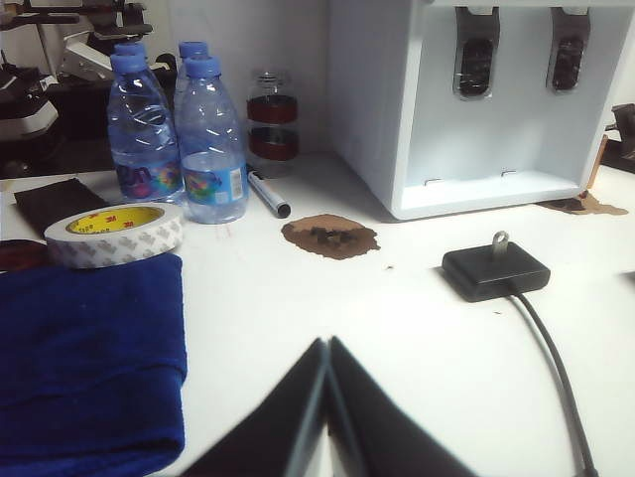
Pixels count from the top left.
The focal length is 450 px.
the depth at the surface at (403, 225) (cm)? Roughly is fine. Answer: 48 cm.
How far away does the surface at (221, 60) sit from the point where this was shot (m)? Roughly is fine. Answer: 0.58 m.
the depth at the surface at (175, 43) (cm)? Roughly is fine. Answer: 56 cm.
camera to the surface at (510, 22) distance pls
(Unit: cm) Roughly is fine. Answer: 43 cm.
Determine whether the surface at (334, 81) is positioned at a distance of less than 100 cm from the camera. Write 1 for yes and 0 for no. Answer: 1
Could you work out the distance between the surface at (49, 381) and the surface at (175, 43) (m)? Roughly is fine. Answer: 0.44 m.
